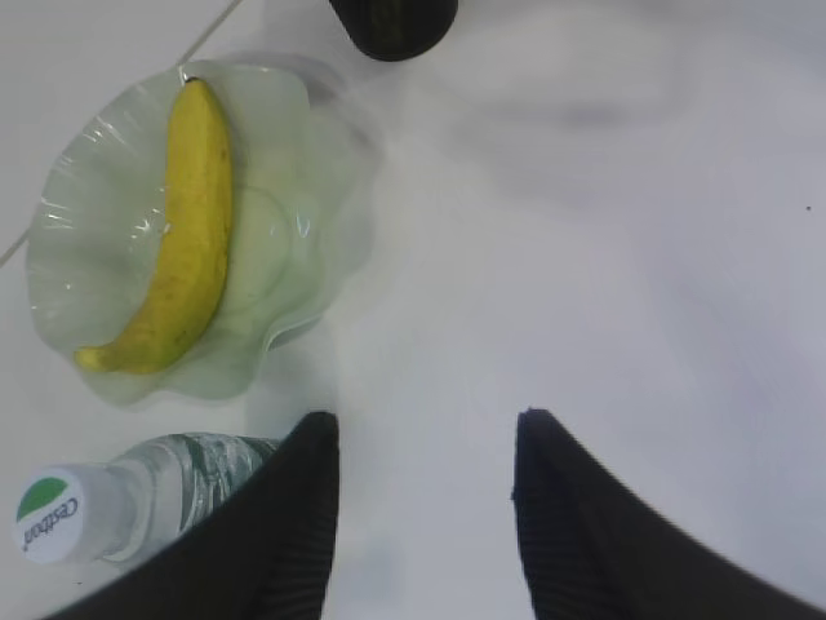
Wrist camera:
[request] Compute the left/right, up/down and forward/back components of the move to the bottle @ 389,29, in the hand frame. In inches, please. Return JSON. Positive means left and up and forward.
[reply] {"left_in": 0.8, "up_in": 3.2, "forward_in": 13.2}
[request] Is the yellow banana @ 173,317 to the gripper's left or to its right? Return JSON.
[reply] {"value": "left"}
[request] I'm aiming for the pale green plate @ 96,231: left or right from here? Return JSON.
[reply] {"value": "left"}
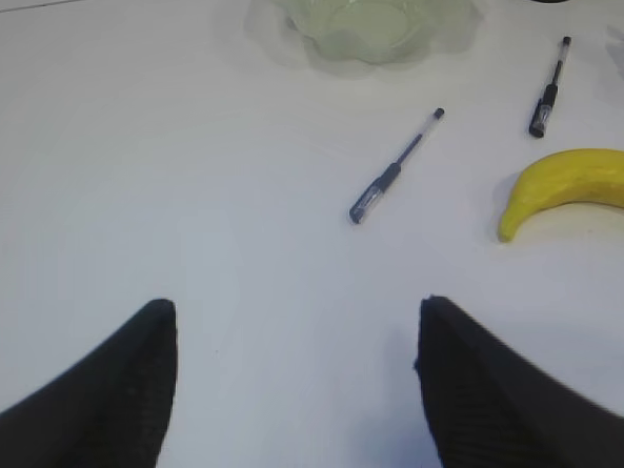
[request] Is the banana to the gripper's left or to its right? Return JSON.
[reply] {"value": "right"}
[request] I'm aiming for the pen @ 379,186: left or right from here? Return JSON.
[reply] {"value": "right"}
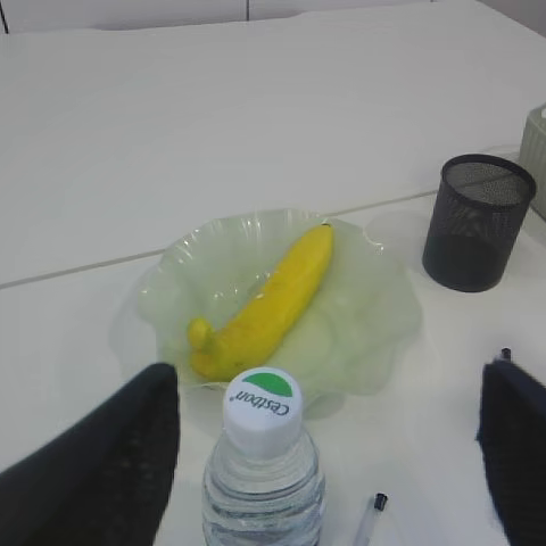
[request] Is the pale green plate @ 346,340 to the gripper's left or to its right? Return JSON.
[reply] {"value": "right"}
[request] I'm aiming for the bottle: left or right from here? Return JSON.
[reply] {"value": "left"}
